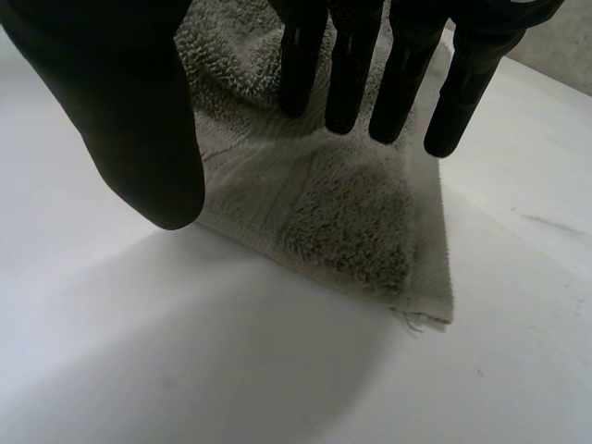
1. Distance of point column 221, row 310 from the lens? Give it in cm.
25.7 cm
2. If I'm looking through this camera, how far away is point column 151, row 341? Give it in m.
0.238 m
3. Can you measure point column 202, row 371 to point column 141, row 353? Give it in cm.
4.1 cm
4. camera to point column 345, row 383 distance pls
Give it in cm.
24.0 cm
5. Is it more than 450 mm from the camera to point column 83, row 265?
no
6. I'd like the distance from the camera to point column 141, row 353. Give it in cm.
23.3 cm
